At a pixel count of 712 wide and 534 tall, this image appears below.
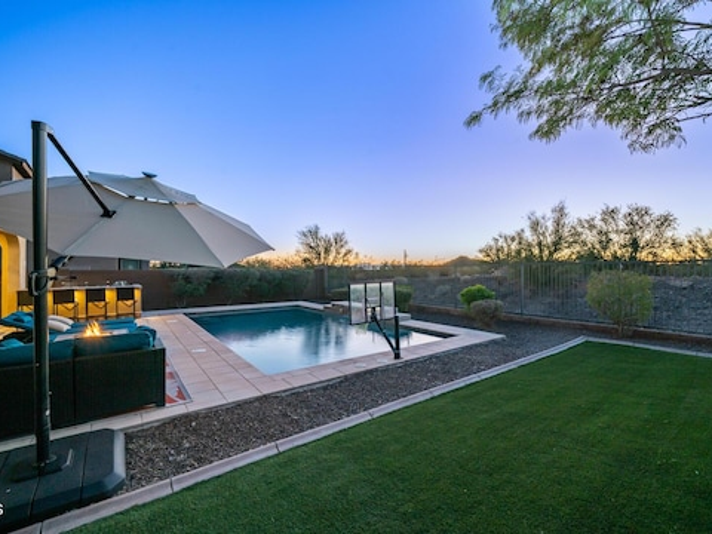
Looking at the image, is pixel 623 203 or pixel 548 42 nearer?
pixel 548 42

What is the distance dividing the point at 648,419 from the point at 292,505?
12.2 ft

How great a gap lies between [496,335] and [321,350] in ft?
14.2

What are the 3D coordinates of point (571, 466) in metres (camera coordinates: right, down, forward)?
(1.76, 1.62, 2.67)

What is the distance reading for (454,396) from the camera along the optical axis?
4502mm

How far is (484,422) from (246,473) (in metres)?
2.37

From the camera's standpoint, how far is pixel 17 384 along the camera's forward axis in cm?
389

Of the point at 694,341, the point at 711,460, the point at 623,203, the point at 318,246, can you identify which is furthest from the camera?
the point at 318,246

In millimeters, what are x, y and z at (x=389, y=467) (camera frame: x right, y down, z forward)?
(293, 1651, 2850)

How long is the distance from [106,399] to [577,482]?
4883 millimetres

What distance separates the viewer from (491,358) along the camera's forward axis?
645cm

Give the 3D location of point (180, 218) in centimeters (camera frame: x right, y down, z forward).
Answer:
(-152, -42, 323)

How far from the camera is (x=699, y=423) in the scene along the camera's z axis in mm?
3292

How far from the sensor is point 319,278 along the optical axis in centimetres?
1835

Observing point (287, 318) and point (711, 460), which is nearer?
point (711, 460)

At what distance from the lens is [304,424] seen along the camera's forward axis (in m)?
3.92

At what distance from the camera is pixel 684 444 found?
2896 millimetres

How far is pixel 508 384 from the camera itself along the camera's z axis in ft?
15.9

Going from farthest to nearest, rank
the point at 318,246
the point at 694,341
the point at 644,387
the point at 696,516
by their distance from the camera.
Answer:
1. the point at 318,246
2. the point at 694,341
3. the point at 644,387
4. the point at 696,516

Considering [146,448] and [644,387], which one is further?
[644,387]

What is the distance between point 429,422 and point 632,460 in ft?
5.98

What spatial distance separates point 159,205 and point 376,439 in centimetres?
297

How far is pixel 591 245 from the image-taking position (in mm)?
13321
